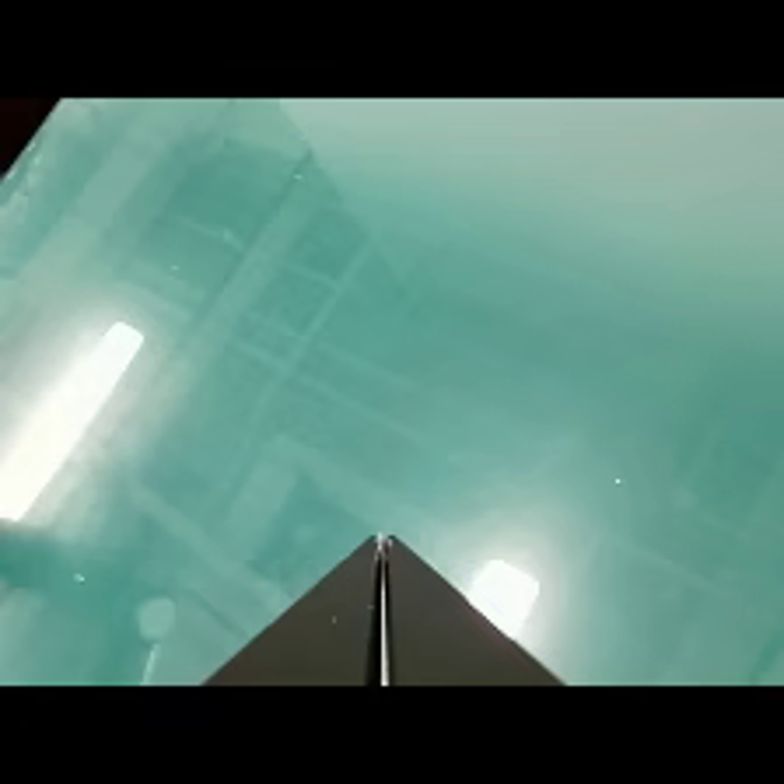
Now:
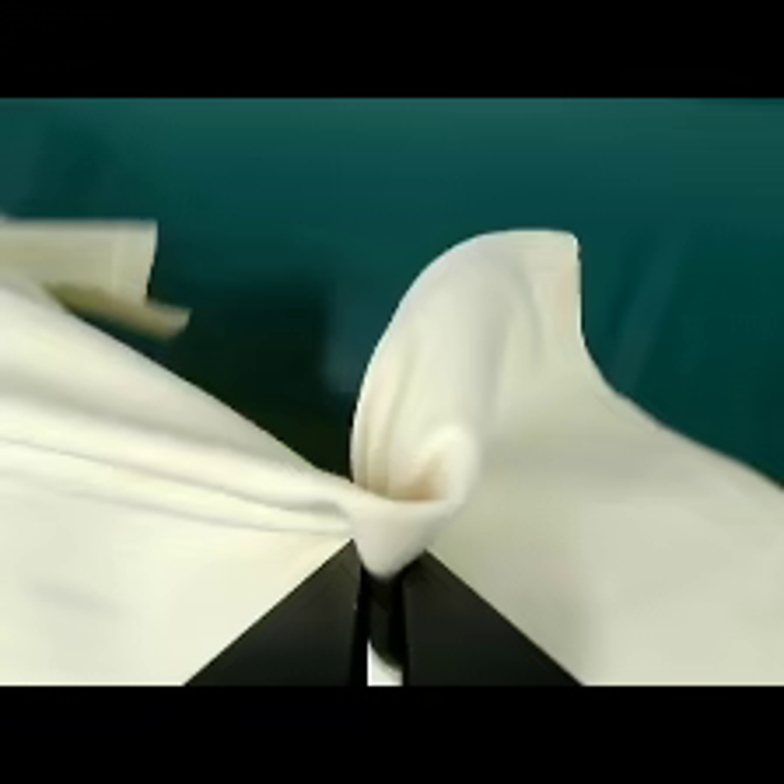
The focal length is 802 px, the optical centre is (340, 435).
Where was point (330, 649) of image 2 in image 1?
on the gripper
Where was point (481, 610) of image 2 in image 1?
on the gripper
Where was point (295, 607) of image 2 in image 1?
on the gripper
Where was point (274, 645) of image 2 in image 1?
on the gripper
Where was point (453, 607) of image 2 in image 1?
on the gripper
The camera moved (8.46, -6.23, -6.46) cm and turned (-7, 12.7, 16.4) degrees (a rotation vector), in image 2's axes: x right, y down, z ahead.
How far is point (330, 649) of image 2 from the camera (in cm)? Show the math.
Match in image 1: it moves with the camera, so can't triangulate
Depth by eye ≈ 11.7 cm
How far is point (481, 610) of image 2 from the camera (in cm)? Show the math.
Match in image 1: it moves with the camera, so can't triangulate
Depth by eye ≈ 12.7 cm
